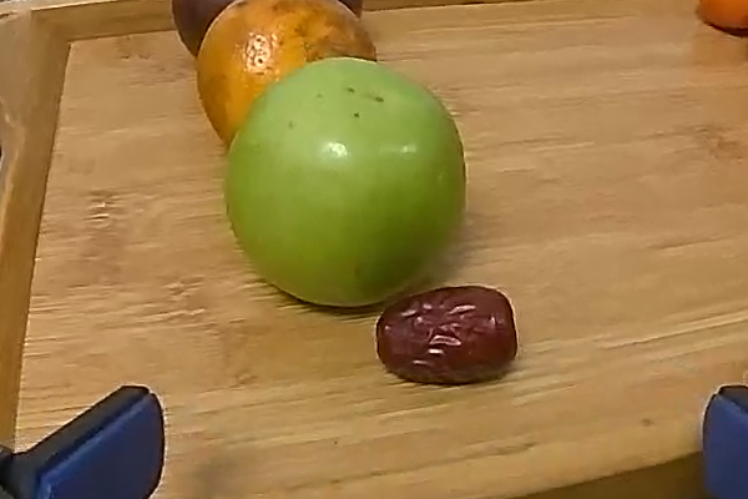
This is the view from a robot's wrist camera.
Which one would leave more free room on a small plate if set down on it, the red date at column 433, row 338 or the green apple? the red date
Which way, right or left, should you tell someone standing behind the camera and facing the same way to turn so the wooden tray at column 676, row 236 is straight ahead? right
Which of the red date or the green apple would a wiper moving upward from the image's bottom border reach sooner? the red date
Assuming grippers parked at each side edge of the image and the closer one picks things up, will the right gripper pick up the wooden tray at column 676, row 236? yes
